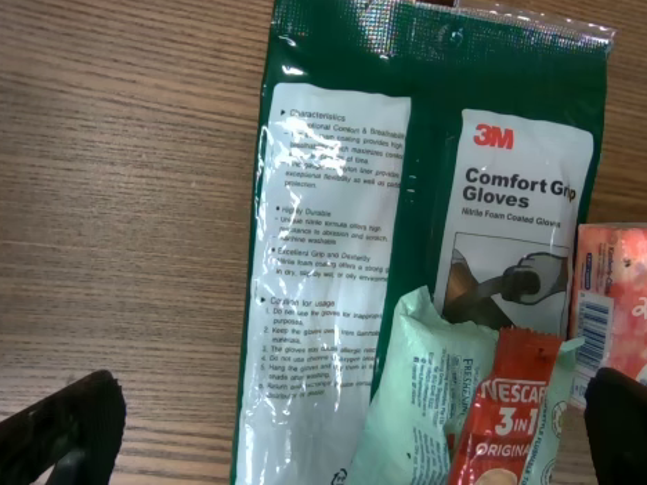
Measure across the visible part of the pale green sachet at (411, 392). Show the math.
Real span ≈ 3.1 cm
Opposite edges: (380, 384), (468, 409)
Span in the image = sqrt((468 - 380)^2 + (409 - 384)^2) = 91 px
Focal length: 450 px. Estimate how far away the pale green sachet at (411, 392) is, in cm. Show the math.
Depth = focal length * real span / span in the image = 450 * 3.1 / 91 = 15.3 cm
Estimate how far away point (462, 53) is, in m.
0.178
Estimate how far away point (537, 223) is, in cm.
17.6
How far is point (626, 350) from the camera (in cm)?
16.7
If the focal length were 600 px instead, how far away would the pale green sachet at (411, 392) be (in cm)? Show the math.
Depth = focal length * real span / span in the image = 600 * 3.1 / 91 = 20.4 cm
